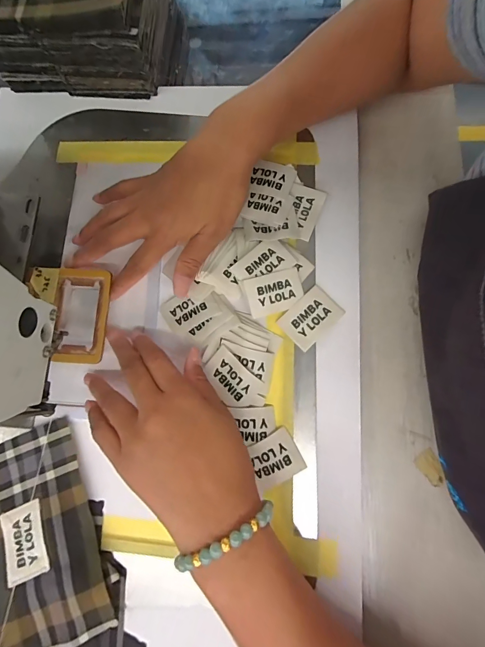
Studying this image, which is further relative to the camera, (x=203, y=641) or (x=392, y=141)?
(x=392, y=141)

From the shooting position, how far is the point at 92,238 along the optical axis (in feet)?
0.958

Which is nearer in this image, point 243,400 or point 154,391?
point 154,391

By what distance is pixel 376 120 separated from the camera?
0.330 metres

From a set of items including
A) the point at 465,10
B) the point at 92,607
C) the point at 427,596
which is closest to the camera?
the point at 465,10

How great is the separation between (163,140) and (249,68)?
0.395 ft

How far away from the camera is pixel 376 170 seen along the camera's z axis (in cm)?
33.2

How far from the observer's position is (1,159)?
324 millimetres

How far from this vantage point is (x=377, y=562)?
0.308 metres

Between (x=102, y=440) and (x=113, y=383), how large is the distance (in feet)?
0.150

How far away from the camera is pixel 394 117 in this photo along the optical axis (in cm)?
33.2

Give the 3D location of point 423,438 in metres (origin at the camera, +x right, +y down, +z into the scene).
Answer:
(0.147, 0.090, 0.312)

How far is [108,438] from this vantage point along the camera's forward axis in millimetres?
253

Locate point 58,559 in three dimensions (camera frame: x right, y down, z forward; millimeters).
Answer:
(-142, 175, 284)

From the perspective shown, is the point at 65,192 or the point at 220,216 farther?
the point at 65,192

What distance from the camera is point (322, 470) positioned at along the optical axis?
11.78 inches

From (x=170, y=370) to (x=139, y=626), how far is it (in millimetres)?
194

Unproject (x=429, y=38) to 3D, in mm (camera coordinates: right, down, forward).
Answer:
(159, -244, 266)

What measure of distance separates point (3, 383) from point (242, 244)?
197 mm

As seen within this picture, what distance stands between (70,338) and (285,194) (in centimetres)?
23.4

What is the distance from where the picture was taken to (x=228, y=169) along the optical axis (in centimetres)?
24.6

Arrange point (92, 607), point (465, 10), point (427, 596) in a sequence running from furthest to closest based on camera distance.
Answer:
point (427, 596) > point (92, 607) > point (465, 10)

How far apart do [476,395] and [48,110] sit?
45.0cm
